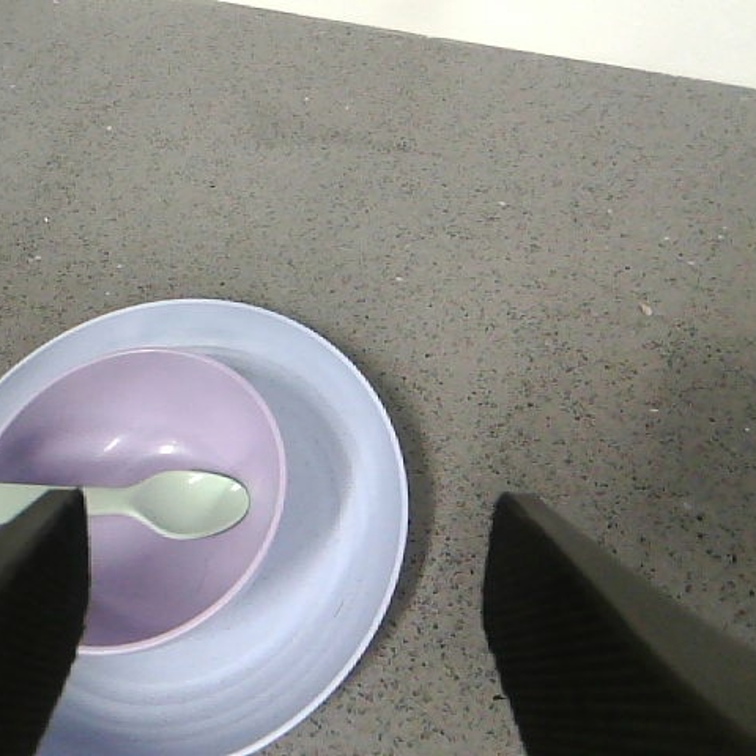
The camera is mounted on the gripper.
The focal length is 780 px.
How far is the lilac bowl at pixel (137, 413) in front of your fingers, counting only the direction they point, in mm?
around 243 millimetres
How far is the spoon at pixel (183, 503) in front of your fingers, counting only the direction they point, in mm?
around 209 millimetres
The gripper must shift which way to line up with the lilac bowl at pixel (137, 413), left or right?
left
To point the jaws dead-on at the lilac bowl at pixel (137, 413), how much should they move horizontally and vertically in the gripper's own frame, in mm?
73 millimetres to the left / 95 millimetres down
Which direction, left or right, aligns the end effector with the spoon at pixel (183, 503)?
left
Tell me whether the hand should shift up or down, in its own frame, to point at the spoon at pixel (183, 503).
down
